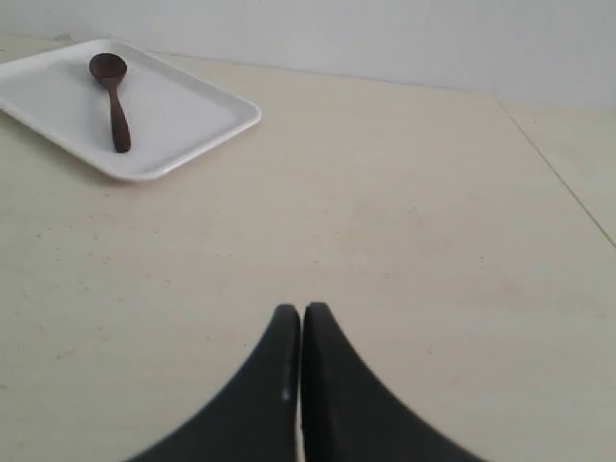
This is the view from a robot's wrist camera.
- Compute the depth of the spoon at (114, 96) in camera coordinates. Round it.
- 49 centimeters.
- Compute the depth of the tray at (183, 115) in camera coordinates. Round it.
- 51 centimeters.
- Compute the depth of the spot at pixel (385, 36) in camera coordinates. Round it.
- 63 centimeters.
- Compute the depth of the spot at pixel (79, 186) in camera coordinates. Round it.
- 40 centimeters.
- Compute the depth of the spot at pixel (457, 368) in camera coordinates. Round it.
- 32 centimeters.
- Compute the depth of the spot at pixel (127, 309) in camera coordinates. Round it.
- 31 centimeters.
